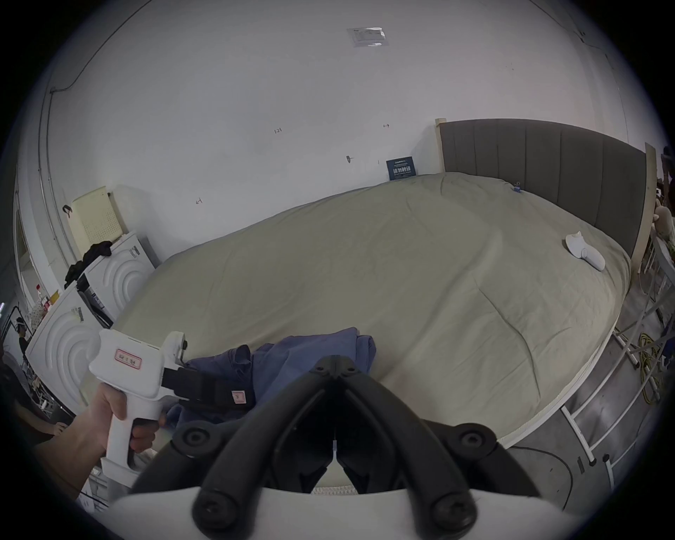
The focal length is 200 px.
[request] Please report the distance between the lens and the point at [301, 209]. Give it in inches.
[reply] approx. 38.7 in
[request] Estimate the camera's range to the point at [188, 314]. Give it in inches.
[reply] approx. 17.6 in
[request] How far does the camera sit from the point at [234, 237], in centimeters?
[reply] approx. 93.1 cm
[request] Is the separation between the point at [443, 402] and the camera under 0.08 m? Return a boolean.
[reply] false
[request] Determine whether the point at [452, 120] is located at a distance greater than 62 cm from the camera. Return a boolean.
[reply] true
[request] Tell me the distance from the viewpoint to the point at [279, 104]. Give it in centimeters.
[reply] approx. 81.8 cm
